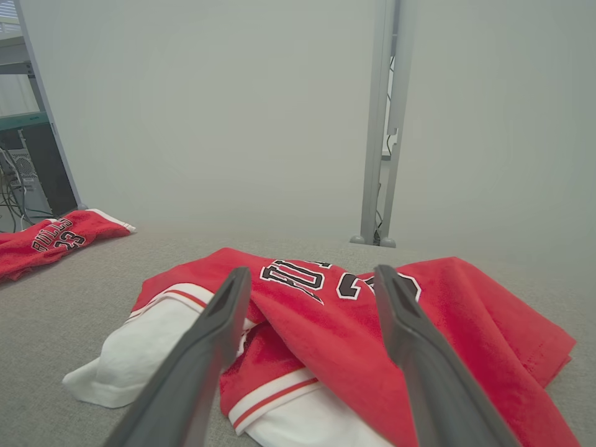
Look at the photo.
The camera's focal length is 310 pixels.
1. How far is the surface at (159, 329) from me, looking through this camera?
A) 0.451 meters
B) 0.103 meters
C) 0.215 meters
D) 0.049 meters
C)
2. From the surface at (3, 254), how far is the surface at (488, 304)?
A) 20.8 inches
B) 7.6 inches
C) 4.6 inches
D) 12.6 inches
A)
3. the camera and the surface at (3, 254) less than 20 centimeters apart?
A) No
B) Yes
A)
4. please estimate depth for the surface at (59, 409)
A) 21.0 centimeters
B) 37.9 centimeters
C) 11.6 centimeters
A)
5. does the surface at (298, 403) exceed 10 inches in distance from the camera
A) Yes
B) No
B)
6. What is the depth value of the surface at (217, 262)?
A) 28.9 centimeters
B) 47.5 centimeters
A)
